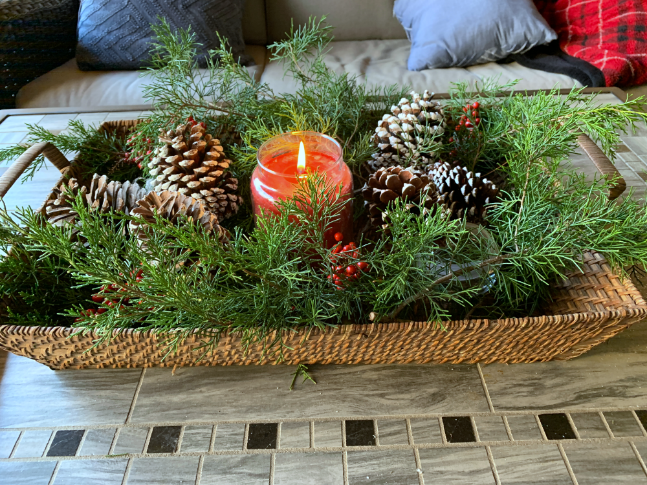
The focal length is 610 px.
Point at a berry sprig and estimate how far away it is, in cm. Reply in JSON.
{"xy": [109, 298], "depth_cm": 51.0}
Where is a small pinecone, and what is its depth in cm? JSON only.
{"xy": [92, 198], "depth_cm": 62.6}
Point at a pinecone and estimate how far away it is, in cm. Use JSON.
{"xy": [173, 213], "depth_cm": 56.3}
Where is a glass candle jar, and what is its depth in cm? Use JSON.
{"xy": [288, 175], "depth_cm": 56.5}
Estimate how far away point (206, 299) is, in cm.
49.2
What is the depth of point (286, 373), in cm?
56.1
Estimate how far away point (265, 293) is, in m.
0.505
